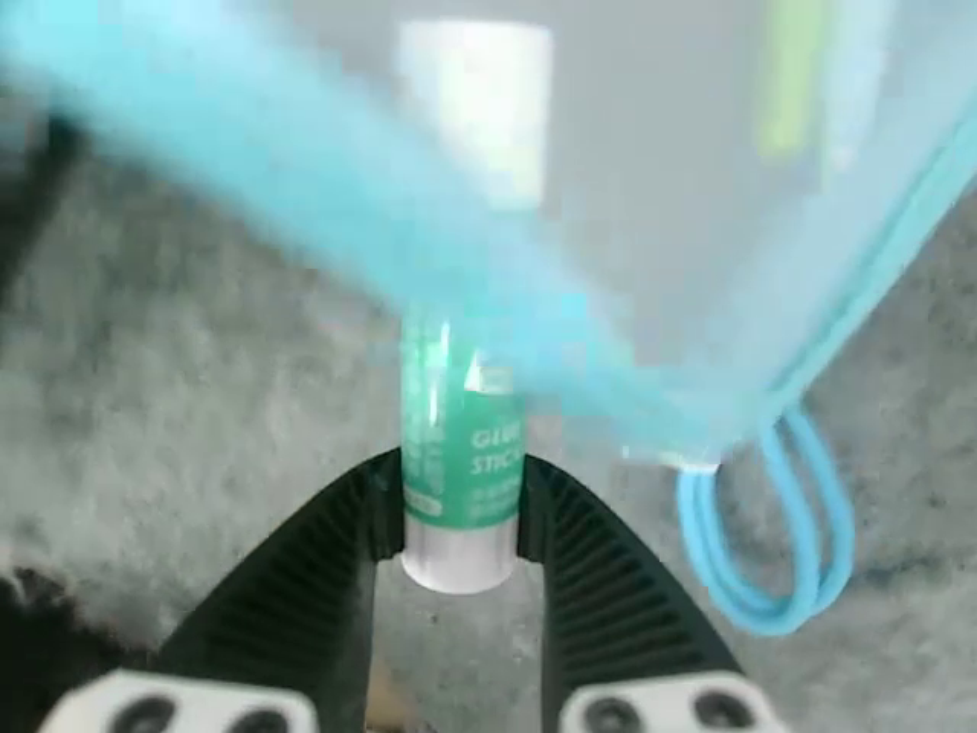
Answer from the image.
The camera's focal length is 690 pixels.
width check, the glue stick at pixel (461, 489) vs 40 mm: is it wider no
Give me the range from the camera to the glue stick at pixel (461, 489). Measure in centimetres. 11.4 cm from the camera.
